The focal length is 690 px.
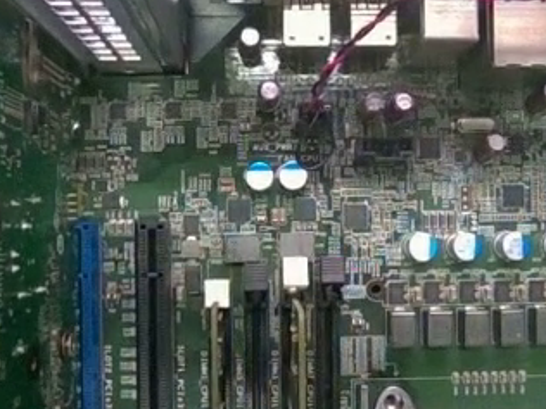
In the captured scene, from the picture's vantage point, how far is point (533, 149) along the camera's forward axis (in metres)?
0.200

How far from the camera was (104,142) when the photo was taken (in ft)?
0.647

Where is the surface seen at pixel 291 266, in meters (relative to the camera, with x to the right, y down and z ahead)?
(0.005, 0.016, 0.178)

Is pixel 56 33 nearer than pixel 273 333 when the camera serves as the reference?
Yes

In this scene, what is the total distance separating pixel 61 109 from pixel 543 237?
138 mm

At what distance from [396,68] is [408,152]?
24 mm

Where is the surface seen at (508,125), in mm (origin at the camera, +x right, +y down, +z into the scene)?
(69, -23, 200)

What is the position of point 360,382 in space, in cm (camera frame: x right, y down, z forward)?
(2.5, 5.1, 19.5)

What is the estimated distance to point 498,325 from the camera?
0.193m

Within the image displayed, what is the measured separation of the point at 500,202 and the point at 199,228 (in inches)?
3.44

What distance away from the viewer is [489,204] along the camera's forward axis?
198mm

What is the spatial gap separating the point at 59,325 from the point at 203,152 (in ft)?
0.207

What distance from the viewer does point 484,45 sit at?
17.5 cm

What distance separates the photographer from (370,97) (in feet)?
0.617

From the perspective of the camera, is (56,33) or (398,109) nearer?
(56,33)

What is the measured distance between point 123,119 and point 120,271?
4.4cm

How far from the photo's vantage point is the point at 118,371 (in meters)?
0.194

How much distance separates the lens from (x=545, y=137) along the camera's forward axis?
0.200 meters

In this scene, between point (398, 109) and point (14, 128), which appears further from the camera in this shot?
point (398, 109)

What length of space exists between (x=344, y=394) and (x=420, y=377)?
0.074ft

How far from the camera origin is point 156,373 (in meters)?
0.192
